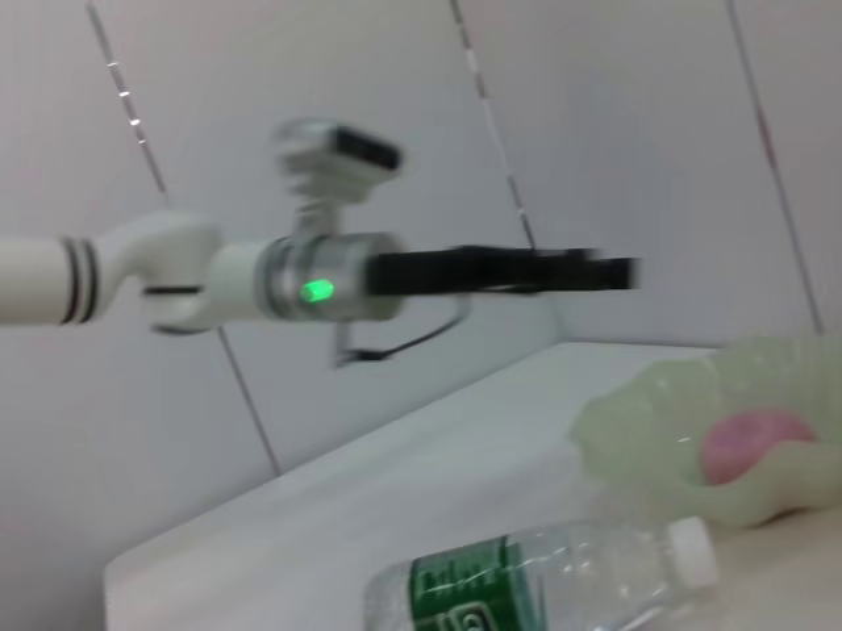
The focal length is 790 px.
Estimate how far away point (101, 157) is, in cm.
87.3
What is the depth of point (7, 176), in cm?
84.3
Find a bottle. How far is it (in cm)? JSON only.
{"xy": [576, 575], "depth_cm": 39.5}
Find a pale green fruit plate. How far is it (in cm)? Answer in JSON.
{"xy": [638, 434], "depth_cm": 57.1}
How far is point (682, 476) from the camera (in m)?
0.537
